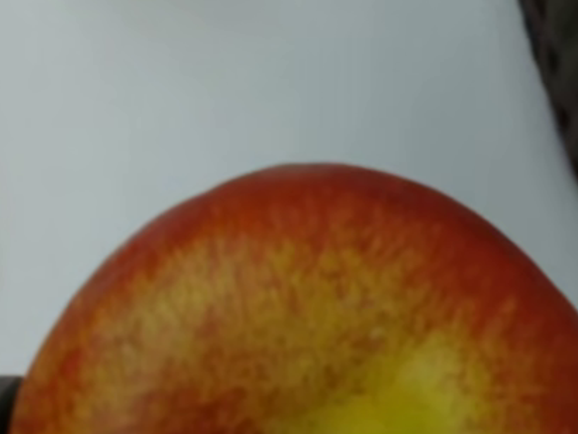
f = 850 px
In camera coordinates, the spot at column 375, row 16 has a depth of 0.29 m.
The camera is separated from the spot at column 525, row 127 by 0.28 m.
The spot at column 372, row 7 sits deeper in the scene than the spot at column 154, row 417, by 0.20 m.
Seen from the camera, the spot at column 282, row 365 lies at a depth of 0.10 m.
